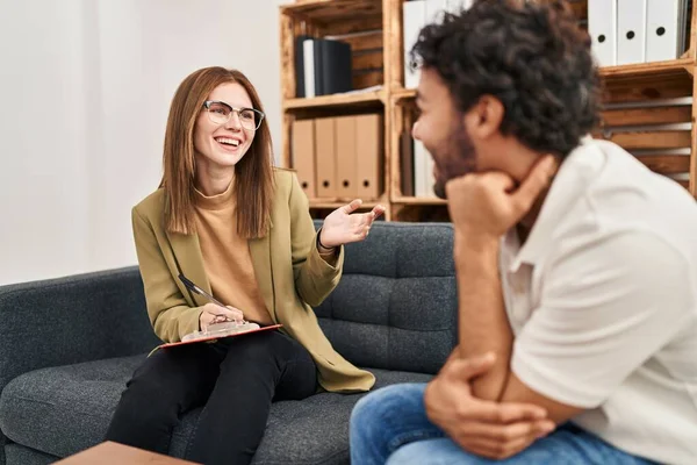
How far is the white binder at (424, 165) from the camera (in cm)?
258.4
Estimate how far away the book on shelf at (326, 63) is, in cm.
277.9
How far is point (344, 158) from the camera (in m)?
2.688
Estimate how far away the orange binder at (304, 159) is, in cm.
279.7
